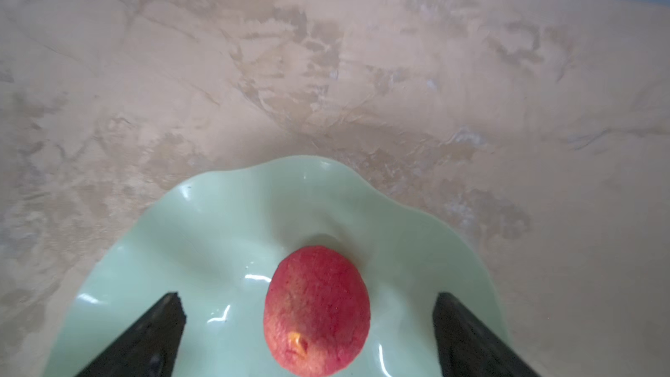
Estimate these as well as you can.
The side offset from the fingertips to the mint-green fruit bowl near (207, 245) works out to 6.0 centimeters to the left.
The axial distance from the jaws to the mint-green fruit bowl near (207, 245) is 7.0 centimeters.
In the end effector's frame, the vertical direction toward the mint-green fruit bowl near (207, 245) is down.
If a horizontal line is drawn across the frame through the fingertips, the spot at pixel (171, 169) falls above it.
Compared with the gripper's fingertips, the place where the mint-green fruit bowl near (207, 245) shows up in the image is higher.
